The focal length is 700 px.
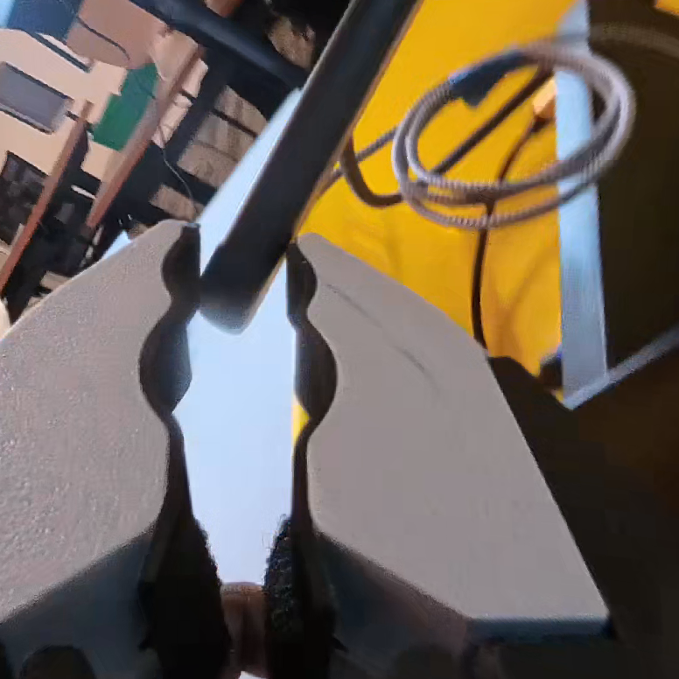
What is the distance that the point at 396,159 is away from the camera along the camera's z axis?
0.837 ft

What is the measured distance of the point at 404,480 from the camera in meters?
0.079

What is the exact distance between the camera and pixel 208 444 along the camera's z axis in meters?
0.532

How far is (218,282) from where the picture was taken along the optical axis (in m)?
0.129

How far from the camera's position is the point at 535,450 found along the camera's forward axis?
0.085 metres

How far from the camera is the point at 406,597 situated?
6.9 cm

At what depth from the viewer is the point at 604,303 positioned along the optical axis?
0.212 m

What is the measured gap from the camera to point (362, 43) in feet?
0.414

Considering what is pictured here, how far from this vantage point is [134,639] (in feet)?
0.239

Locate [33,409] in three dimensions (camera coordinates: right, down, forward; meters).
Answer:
(-0.037, 0.008, 0.082)
